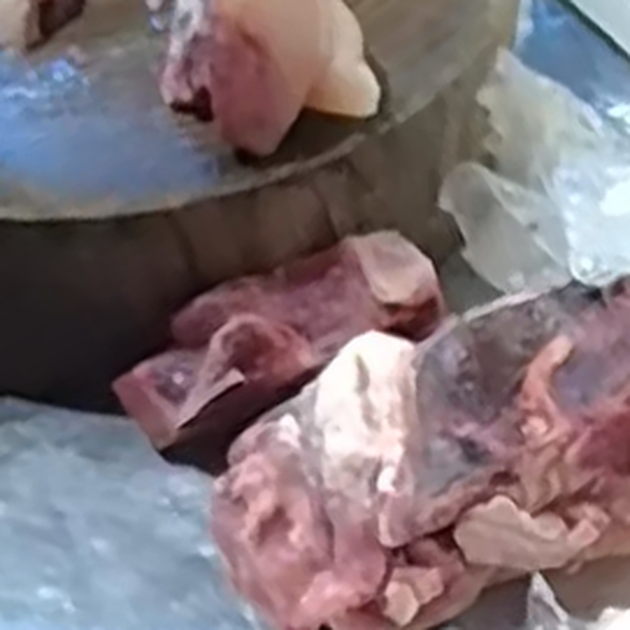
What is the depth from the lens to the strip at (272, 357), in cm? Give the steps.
Edge pixels: (135, 424), (417, 248)
Actual span across the line of sight ≈ 14.0 cm
Apparent span = √((417 - 135)² + (424 - 248)²) = 332 px
Focal length ≈ 1360 px
Depth = focal length × actual span / apparent span = 1360 × 14.0 / 332 = 57.3 cm
